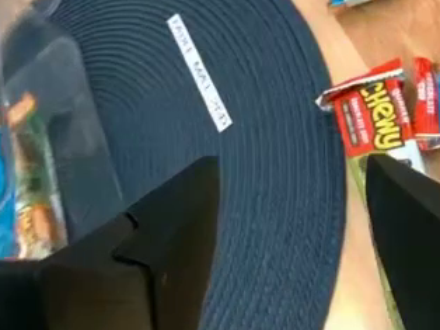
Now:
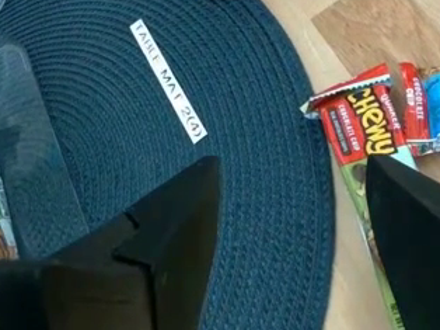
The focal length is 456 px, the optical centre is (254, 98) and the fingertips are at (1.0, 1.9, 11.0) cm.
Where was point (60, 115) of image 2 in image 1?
[105, 103]
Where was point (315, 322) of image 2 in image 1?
[322, 304]
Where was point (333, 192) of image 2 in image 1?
[345, 182]
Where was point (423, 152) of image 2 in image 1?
[432, 146]
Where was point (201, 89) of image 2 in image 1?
[228, 80]
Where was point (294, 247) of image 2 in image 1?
[306, 233]
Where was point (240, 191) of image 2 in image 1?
[259, 178]
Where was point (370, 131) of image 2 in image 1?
[380, 124]
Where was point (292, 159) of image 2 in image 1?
[308, 149]
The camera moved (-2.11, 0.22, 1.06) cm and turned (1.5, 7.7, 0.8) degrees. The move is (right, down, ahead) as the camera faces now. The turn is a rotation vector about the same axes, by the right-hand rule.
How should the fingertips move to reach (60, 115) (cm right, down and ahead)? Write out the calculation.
Match in image 1: (105, 103)
Lens distortion: small
Without the rotation = (105, 103) rotated by (-1.5, -7.7, -0.8) degrees = (34, 118)
Shift in x = 34 − 60 = -26 px
Pixels from centre = 34 − 254 = -220 px
Depth = (focal length × move right − pixels from centre × move ahead) / shift = (456 × (-2.11) − (-220) × 1.06) / (-26) = (-962.16 − (-233.2)) / (-26) = -728.96 / (-26) = 28.0 cm
Right of the camera = (x − centre x) × depth / focal length = (60 − 254) × 28.0 / 456 = -11.9 cm
Down from the camera = (y − centre y) × depth / focal length = (115 − 98) × 28.0 / 456 = 1.0 cm
Offset = (right, down, depth) − fingertips = (-11.9, 1.0, 28.0) − (1.0, 1.9, 11.0) = (-12.9, -0.9, 17.0) cm
Is that point where the fingertips would close? no
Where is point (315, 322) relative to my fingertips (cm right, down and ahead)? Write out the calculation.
Match in image 1: (322, 304)
Lens distortion: small
Without the rotation = (322, 304) rotated by (-1.5, -7.7, -0.8) degrees = (264, 316)
Shift in x = 264 − 315 = -51 px
Pixels from centre = 264 − 254 = 10 px
Depth = (focal length × move right − pixels from centre × move ahead) / shift = (456 × (-2.11) − 10 × 1.06) / (-51) = (-962.16 − 10.6) / (-51) = -972.76 / (-51) = 19.1 cm
Right of the camera = (x − centre x) × depth / focal length = (315 − 254) × 19.1 / 456 = 2.6 cm
Down from the camera = (y − centre y) × depth / focal length = (322 − 98) × 19.1 / 456 = 9.4 cm
Offset = (right, down, depth) − fingertips = (2.6, 9.4, 19.1) − (1.0, 1.9, 11.0) = (1.6, 7.5, 8.1) cm
Is that point where the fingertips would close? no
